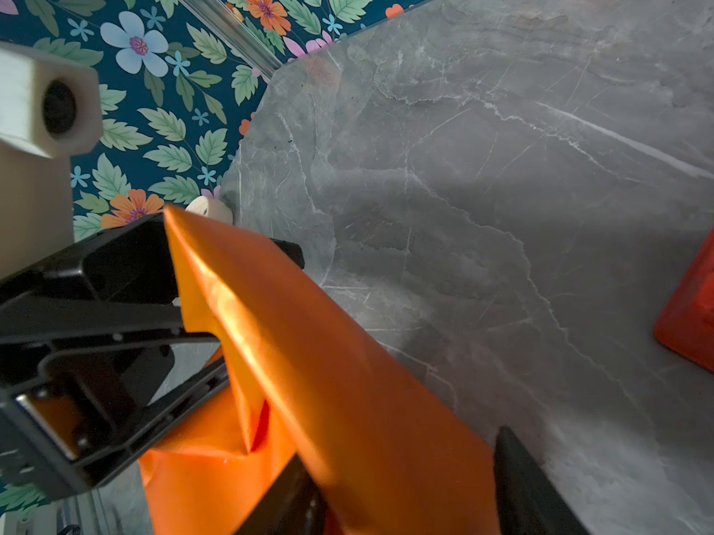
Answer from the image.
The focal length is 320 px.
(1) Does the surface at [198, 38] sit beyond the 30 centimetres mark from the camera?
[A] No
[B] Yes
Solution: B
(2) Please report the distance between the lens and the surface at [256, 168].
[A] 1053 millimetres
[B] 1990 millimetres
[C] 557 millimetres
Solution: C
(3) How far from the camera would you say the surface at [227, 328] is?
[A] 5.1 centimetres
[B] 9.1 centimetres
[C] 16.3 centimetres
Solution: B
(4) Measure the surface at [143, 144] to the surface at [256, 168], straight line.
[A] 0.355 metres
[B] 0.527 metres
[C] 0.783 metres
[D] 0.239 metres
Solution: D
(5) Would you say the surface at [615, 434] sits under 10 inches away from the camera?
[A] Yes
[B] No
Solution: A
